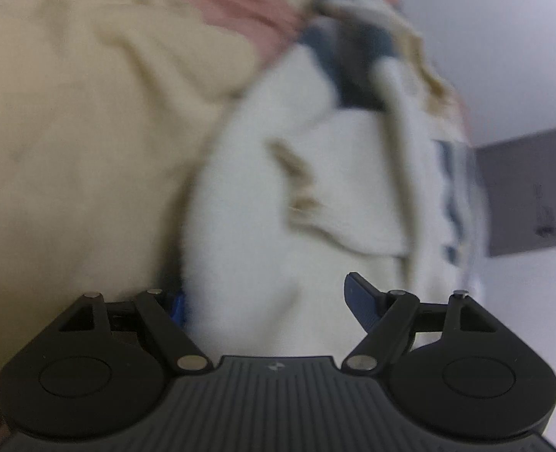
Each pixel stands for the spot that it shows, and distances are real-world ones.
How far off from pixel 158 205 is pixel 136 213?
0.014m

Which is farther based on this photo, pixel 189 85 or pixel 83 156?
pixel 189 85

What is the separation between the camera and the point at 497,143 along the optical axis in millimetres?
1602

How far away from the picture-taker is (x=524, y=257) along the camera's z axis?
110.0 cm

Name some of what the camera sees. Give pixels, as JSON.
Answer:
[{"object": "thick white fleece garment", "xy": [262, 208]}]

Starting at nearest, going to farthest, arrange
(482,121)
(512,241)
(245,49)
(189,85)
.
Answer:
1. (189,85)
2. (245,49)
3. (512,241)
4. (482,121)

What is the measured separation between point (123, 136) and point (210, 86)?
0.069 meters

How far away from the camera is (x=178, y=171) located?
0.507 feet

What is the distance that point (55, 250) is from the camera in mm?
105

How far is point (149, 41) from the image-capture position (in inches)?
5.38

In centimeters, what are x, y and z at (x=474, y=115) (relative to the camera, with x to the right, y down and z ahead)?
(136.1, -75.2, 154.0)

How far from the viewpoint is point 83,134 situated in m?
0.111

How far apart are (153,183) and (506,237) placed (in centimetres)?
174.2

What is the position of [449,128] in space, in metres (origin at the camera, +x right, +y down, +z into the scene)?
(0.334, -0.185, 0.464)

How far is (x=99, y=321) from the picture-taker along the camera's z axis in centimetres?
7.4

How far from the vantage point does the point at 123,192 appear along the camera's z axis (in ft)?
0.431

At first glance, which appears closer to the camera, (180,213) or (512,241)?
(180,213)

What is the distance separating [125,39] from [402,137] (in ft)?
0.714
